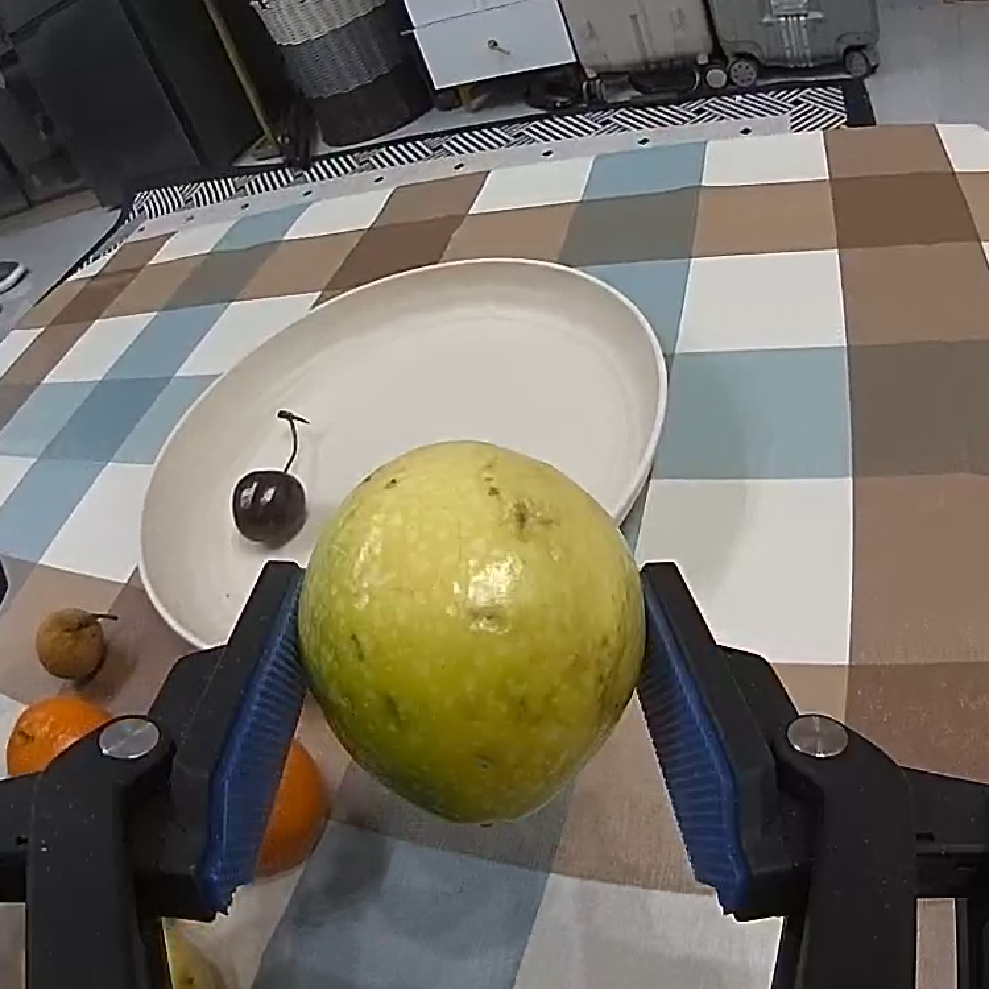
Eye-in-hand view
Please estimate how far the small brown fruit seen at (73,642) lies from the yellow-green guava seen at (472,682). Answer in a sentence.
The 3D distance between the small brown fruit and the yellow-green guava comes to 24.8 cm.
Test: the yellow-green guava width greater than 3 cm? Yes or no?
Yes
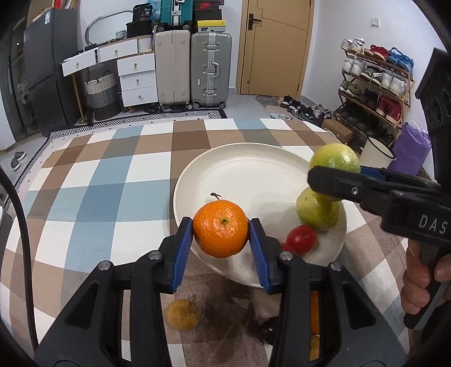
Please estimate how far the white plate seen at (242,169) lies from the checked tablecloth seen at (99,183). Answer in a sentence.
The 3D distance between the white plate and the checked tablecloth comes to 22.5 cm.
